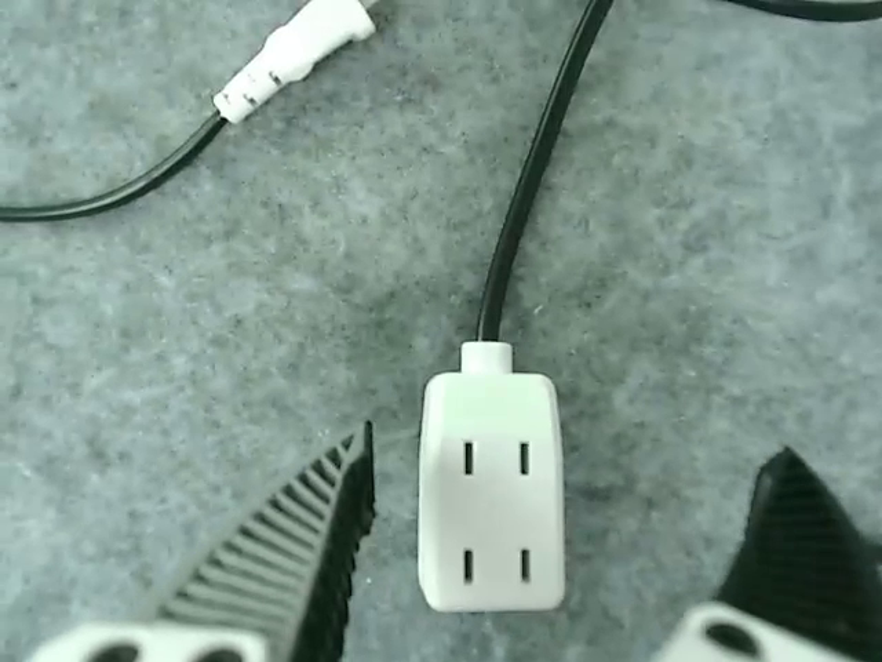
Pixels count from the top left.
* **the white outlet block width, estimated:** 2.8 cm
* **true length of the white outlet block:** 5.2 cm
